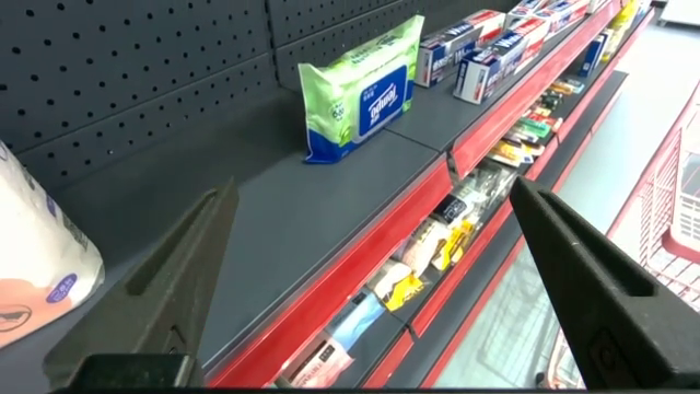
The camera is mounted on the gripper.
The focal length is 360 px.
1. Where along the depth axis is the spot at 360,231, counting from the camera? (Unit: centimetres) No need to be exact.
34 centimetres
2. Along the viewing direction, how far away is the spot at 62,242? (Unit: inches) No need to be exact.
11 inches
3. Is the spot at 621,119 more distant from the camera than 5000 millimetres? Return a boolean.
false
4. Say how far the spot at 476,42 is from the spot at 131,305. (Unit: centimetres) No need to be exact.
65 centimetres
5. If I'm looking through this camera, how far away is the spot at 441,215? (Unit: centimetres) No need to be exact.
80 centimetres
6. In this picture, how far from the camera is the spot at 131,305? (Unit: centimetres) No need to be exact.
8 centimetres
